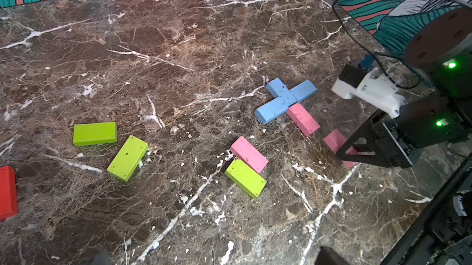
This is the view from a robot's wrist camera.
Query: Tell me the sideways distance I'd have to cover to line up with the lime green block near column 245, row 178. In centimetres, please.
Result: Roughly 5.3 centimetres to the right.
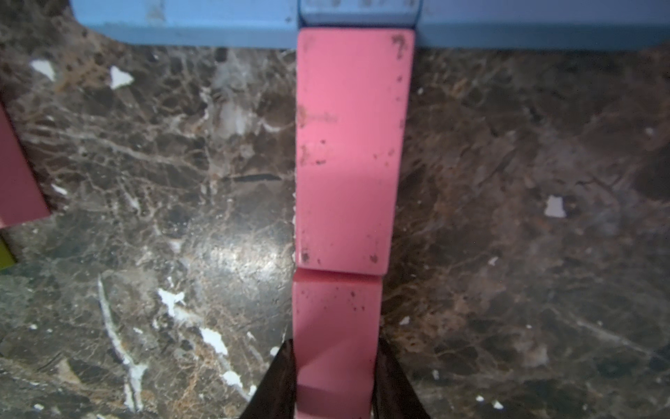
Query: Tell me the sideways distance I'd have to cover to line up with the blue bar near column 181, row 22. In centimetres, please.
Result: Roughly 3.9 centimetres to the left.
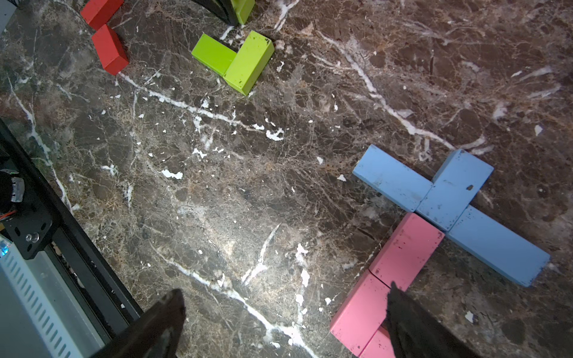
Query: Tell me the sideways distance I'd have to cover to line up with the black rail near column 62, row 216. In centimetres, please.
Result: Roughly 31.6 centimetres to the left.
